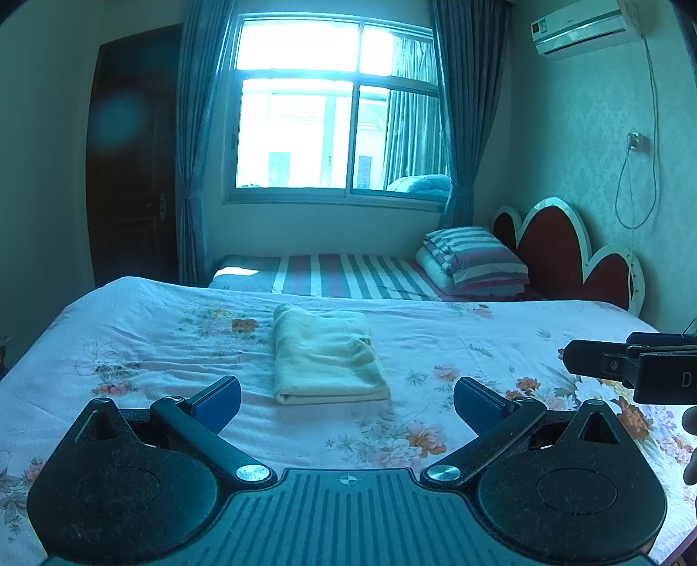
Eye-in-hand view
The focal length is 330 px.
**Using depth, how far is the floral bedsheet at <153, 331> from the surface at <284, 116>? (in feet)**
6.4

**Using depth, how far is the surface at <424, 315> from the surface at <428, 105>? (in feet)**
6.7

**Using depth, how far is the surface at <360, 252> from the surface at <226, 372>? (in feet)**
6.2

**Using depth, how far is the surface at <348, 207> from the surface at <480, 222>? (in feet)**
3.4

**What's the z-distance of the floral bedsheet at <153, 331> from the camera? (in feet)**
2.0

**which is nearer, the surface at <480, 222> or the surface at <424, 315>**
surface at <424, 315>

**How far into the scene is the surface at <284, 116>, counting from the camera? (in feet)**
6.5

**Can you see whether the surface at <348, 207> or the surface at <226, 372> is farther from the camera?**
surface at <348, 207>

